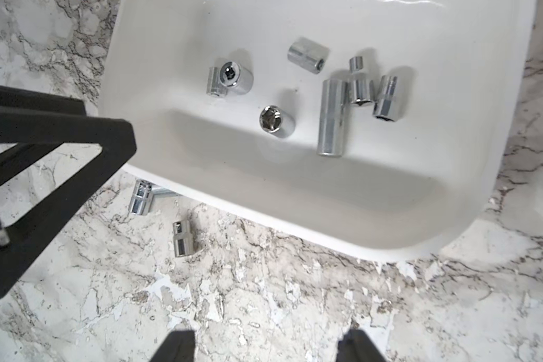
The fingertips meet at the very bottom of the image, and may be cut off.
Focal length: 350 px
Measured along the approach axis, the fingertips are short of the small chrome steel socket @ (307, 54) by 0.19m.
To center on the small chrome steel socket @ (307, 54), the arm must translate right.
